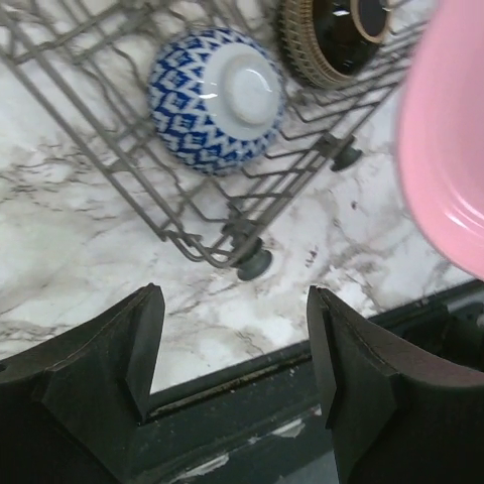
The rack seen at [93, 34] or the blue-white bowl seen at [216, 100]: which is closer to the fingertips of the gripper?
The blue-white bowl
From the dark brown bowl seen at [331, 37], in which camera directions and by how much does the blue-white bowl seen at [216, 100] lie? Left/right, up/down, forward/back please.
Left by 9.4 centimetres, then down by 7.8 centimetres, then back by 6.2 centimetres
